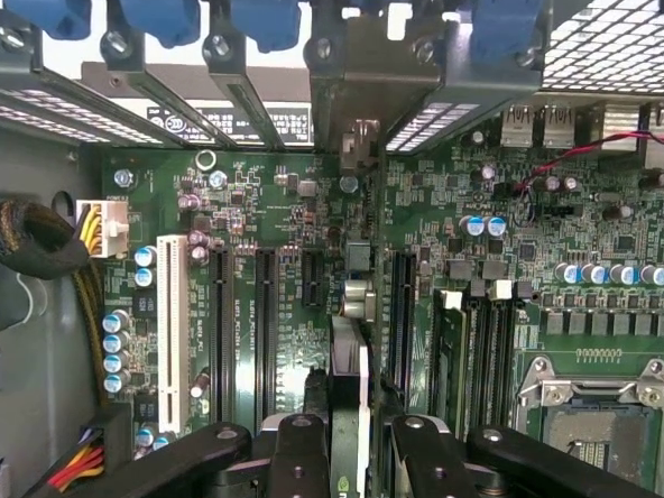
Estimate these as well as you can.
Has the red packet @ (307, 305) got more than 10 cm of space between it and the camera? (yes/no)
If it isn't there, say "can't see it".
can't see it

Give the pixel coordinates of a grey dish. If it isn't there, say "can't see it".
can't see it

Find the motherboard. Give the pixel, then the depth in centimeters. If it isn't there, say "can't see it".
(275, 302), 20.1 cm

